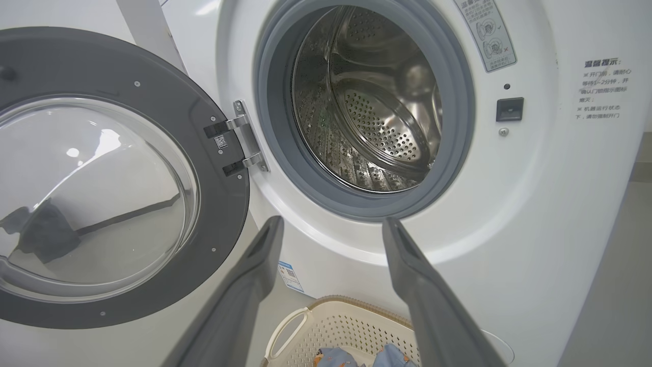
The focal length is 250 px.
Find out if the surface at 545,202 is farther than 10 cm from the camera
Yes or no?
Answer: Yes.
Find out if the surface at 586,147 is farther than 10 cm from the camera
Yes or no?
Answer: Yes.
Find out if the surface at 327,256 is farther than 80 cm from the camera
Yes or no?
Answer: No.
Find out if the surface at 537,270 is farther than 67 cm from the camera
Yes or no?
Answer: No.
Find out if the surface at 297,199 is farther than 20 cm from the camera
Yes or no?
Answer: Yes.
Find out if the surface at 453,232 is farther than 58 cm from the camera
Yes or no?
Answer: No.
